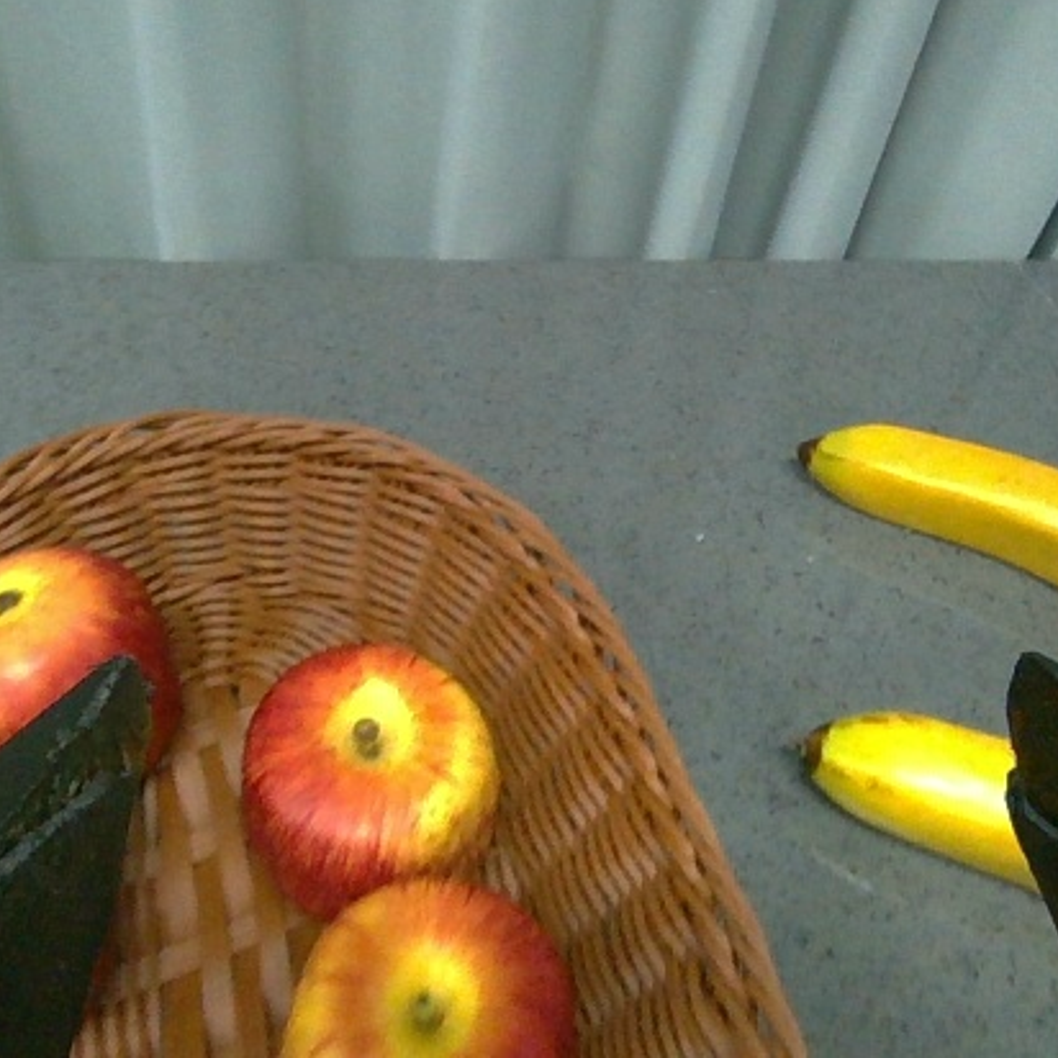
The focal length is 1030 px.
* **the apple at column 371, row 763 measured width:** 2.5 in.
